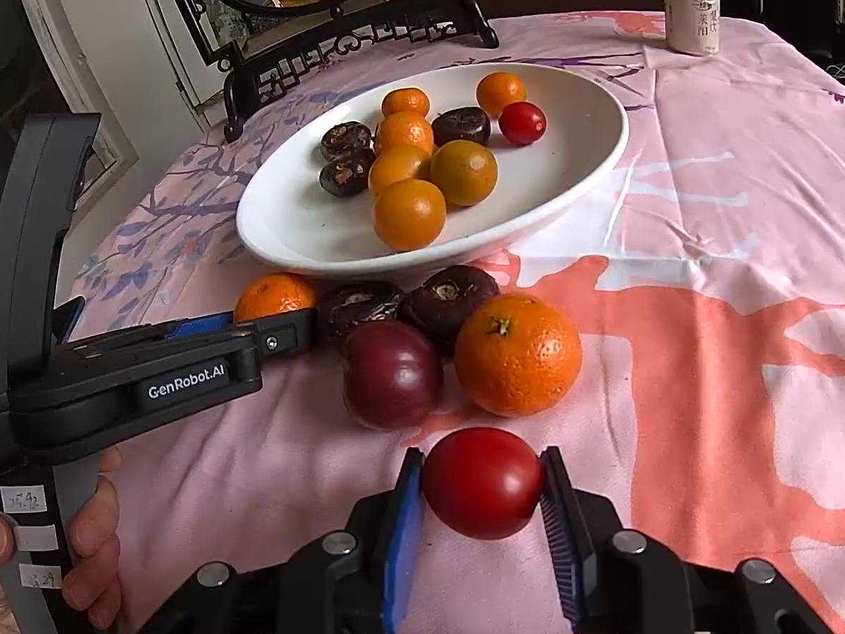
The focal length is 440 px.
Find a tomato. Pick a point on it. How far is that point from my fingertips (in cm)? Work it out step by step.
Where the fingertips would meet: at (489, 470), depth ≈ 12.9 cm
Tomato: at (483, 481), depth ≈ 10.4 cm
Forward = object depth - fingertip depth = 10.4 - 12.9 = -2.5 cm
Right of the fingertips ≈ -0.2 cm
Down from the fingertips ≈ -0.4 cm
Distance = √(forward² + right² + down²) = √((-2.5)² + (-0.2)² + (-0.4)²) = 2.5 cm
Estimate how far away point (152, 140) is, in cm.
98.7
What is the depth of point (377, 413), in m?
0.148
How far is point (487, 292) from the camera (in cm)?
17.7
